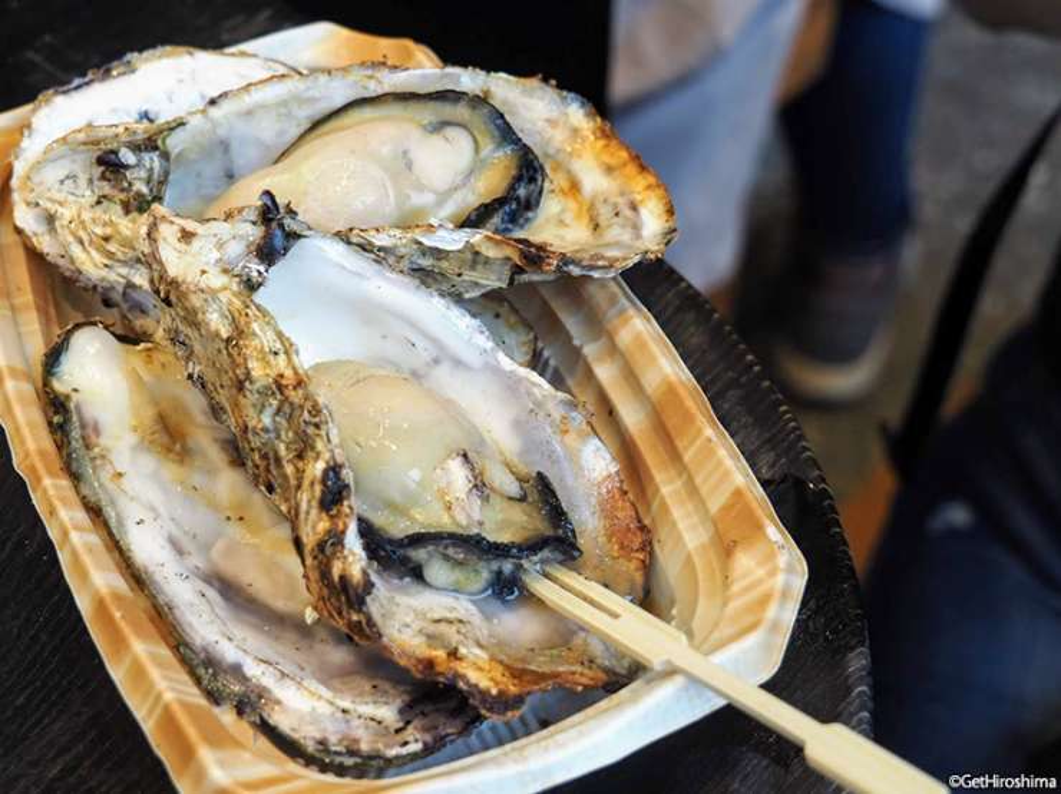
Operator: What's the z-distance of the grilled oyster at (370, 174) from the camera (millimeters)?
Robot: 384
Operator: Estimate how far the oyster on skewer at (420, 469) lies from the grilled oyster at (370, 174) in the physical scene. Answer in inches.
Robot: 2.8
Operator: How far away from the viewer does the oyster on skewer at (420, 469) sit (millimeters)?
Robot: 340
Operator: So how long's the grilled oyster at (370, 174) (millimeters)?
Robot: 121
